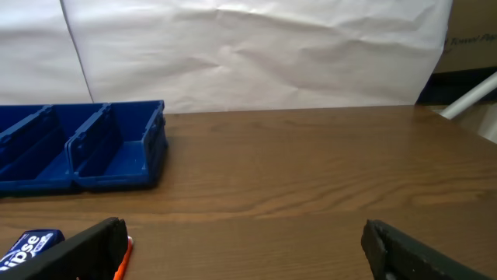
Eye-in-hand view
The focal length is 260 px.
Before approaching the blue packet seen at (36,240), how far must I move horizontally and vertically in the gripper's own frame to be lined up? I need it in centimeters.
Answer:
Left: 22.0 centimeters; down: 13.9 centimeters
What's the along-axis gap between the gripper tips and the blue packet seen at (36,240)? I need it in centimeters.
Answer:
10.4 centimeters
